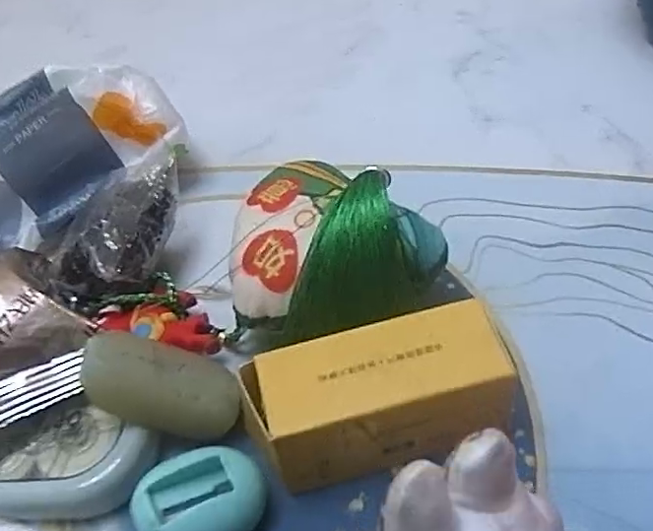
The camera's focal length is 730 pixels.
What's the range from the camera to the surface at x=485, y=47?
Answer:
401 mm.
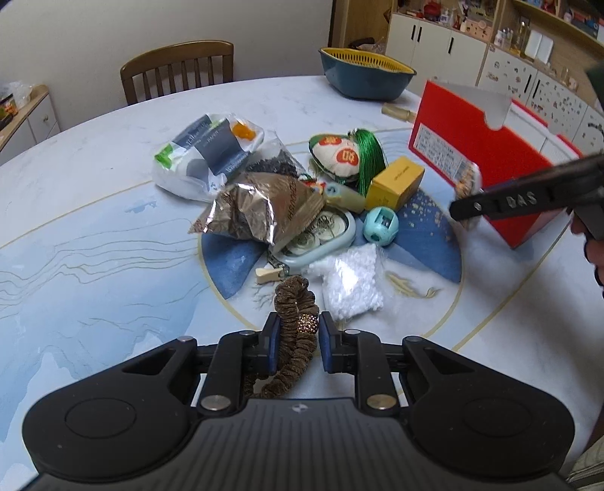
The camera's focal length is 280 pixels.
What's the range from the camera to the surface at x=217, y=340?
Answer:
180 mm.
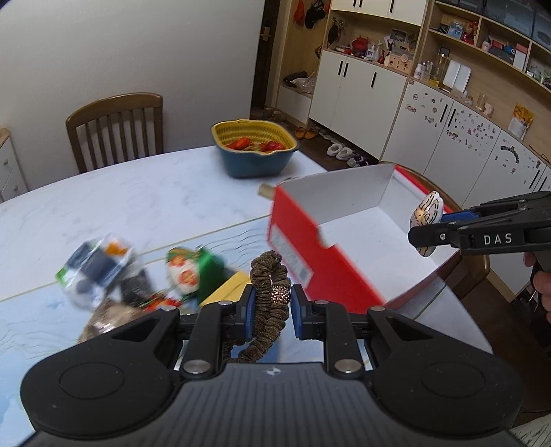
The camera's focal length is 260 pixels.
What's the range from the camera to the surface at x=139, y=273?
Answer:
304 mm.
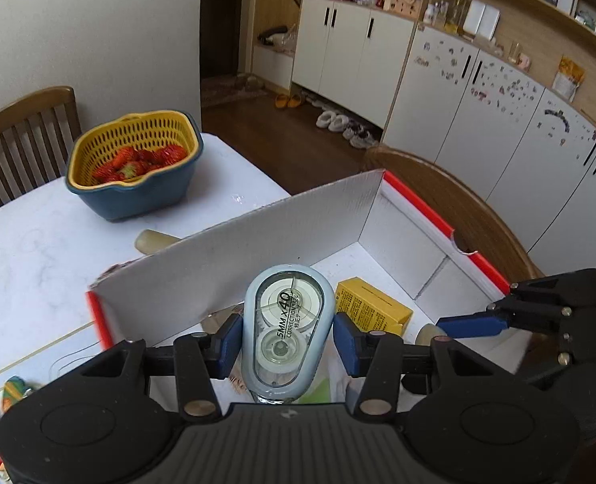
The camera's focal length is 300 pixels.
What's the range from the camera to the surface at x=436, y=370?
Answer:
75 mm.
